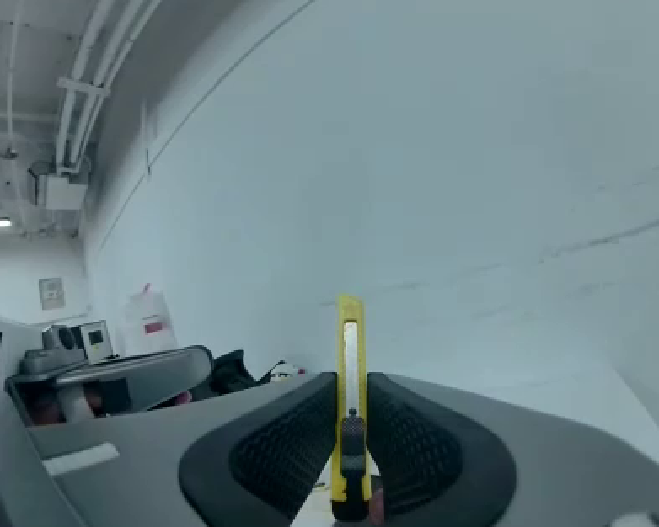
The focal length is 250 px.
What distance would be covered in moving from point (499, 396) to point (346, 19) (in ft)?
3.90

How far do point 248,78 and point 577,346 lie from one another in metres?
1.39

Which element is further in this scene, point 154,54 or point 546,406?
point 154,54

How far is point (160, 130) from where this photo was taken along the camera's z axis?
1.36 m

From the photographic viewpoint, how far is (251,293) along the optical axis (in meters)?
0.94

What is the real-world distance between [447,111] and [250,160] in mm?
700

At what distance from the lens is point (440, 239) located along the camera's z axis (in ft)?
1.80

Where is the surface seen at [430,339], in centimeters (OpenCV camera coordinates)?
(24.6, 18.9, 58.0)

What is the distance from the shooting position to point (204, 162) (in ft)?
3.53

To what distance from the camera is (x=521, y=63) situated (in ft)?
1.27

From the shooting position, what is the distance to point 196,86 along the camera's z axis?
112.2 cm

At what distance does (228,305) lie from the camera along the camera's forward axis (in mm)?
1038

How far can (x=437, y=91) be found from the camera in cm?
51.2

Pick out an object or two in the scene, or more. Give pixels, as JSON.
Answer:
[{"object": "yellow utility knife", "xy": [349, 366]}]

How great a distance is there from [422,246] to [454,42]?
1.781ft

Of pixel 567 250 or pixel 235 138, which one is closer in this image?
pixel 567 250

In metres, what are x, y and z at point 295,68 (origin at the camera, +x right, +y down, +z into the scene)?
(-0.131, -0.685, 0.752)

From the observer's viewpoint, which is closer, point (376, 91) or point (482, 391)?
point (482, 391)
